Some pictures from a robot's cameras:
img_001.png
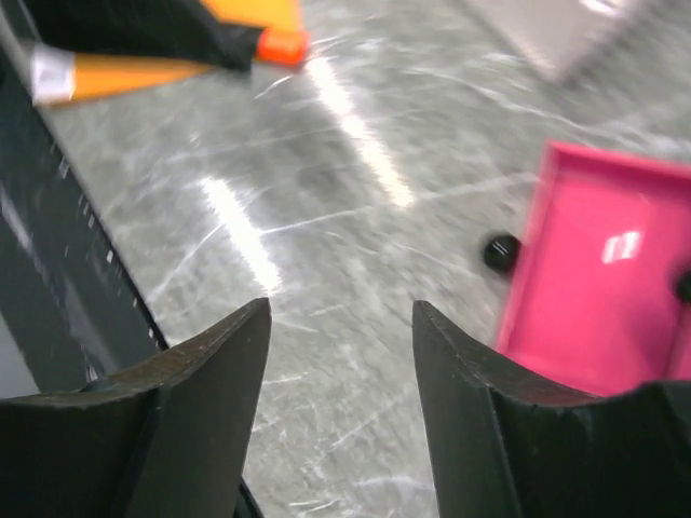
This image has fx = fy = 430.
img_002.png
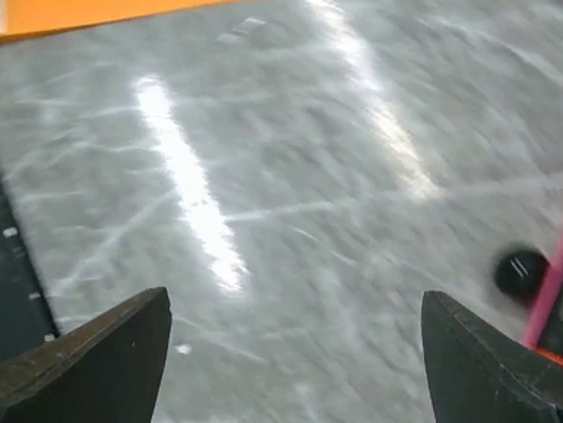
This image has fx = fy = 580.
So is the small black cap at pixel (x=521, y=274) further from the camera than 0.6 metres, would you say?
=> No
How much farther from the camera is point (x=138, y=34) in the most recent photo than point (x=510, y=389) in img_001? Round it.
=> 0.34 metres
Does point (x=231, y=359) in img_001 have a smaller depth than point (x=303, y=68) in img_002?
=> Yes
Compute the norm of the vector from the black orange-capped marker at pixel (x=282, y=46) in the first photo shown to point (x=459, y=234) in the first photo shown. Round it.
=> 0.22 metres
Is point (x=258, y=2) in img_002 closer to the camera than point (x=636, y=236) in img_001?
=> No
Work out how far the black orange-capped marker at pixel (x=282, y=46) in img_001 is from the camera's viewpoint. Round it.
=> 0.36 metres
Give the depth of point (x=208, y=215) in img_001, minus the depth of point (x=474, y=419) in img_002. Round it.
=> 0.28 metres
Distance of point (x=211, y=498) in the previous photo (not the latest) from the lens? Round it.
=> 0.09 metres
